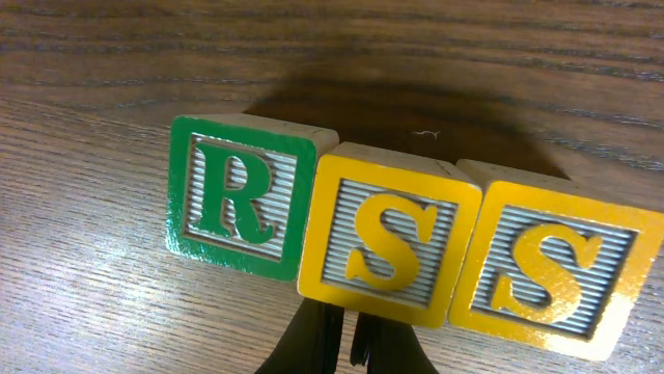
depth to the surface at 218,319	4.5 inches
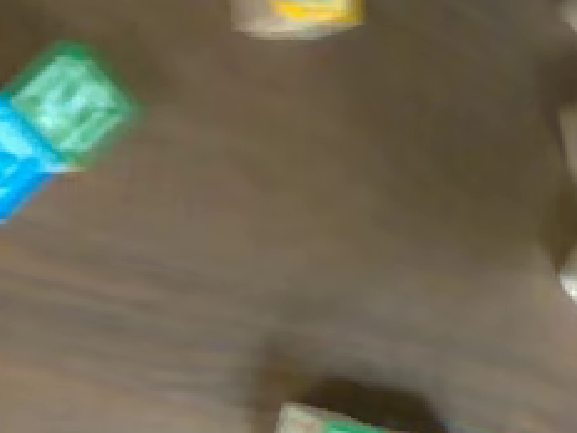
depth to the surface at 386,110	13.5 inches
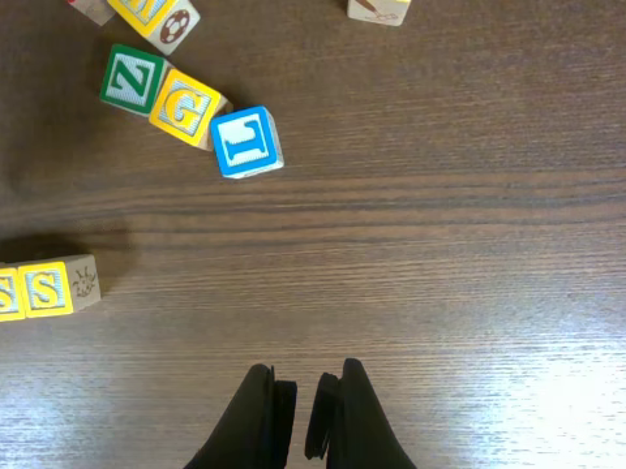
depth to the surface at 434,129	9.5 inches
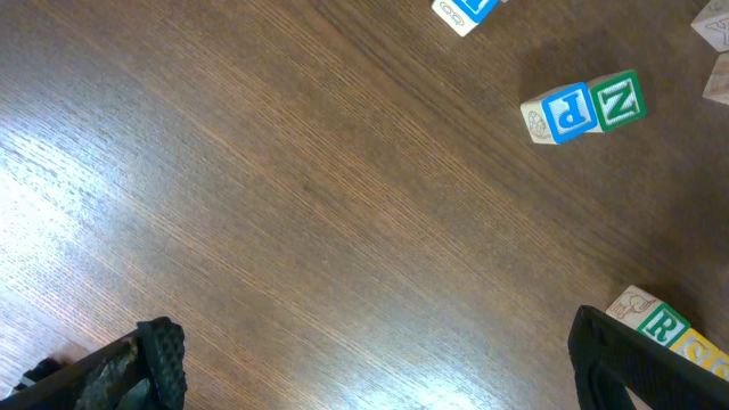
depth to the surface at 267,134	10.1 inches
